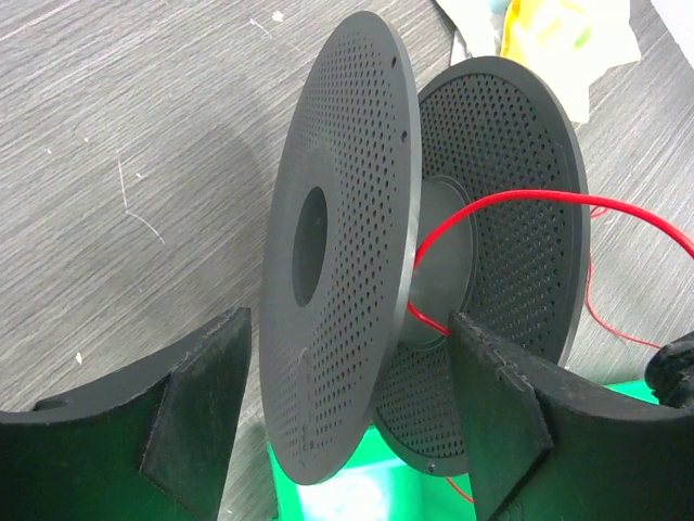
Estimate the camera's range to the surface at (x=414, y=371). ~22.3 centimetres
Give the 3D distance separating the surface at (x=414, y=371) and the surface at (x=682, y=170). ~44.1 centimetres
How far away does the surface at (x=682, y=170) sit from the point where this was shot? ~48.5 centimetres
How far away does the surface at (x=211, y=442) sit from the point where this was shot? ~11.0 centimetres
